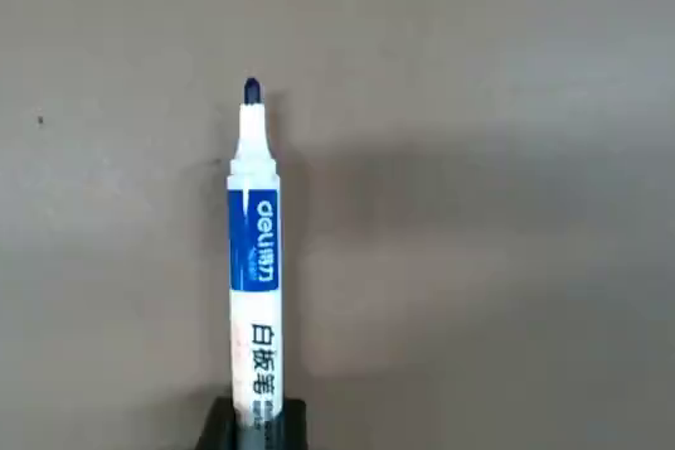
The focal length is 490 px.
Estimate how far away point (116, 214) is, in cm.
15.6
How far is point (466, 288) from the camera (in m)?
0.157
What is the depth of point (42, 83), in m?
0.150
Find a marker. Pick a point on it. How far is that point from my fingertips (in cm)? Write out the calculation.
Where the fingertips would meet: at (260, 425), depth ≈ 15.6 cm
Marker: at (255, 222), depth ≈ 12.7 cm
Forward = object depth − fingertip depth = 12.7 − 15.6 = -2.9 cm
Right of the fingertips ≈ 0.0 cm
Down from the fingertips ≈ -6.2 cm
Distance = √(forward² + right² + down²) = √((-2.9)² + 0.0² + (-6.2)²) = 6.8 cm
